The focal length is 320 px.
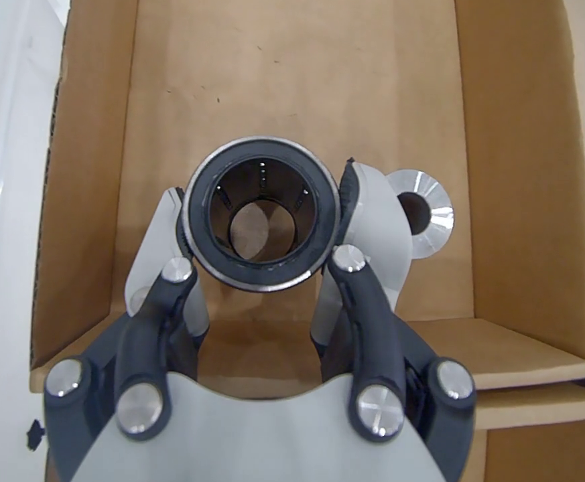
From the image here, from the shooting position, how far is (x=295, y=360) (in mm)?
134

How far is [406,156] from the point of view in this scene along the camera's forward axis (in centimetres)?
19.0

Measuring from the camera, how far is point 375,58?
0.185 meters

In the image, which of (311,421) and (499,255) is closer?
(311,421)

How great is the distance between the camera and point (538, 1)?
0.459 feet

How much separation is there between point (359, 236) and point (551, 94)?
0.427 ft

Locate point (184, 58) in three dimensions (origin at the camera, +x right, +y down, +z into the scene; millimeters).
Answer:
(-63, -105, 168)

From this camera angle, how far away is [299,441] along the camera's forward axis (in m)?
0.060

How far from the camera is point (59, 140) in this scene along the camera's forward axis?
0.104m

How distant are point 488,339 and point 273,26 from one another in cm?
20.7

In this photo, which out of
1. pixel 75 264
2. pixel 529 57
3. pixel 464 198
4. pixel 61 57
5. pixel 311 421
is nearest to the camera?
pixel 311 421

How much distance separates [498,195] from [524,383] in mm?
96

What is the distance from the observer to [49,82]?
10.0 cm

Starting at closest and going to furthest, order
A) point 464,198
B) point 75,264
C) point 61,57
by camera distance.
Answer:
1. point 61,57
2. point 75,264
3. point 464,198

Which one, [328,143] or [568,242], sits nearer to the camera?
[568,242]

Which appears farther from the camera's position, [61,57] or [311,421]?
[61,57]

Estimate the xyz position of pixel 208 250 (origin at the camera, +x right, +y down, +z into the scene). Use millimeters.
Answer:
(-27, 3, 102)

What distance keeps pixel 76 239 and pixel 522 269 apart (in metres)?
0.208

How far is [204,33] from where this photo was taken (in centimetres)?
16.9

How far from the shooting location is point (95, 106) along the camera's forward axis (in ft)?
0.419

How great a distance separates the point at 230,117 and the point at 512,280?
0.176 m

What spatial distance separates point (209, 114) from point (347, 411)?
6.28 inches

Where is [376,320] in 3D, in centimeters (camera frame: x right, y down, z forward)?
(1.9, 1.8, 7.9)
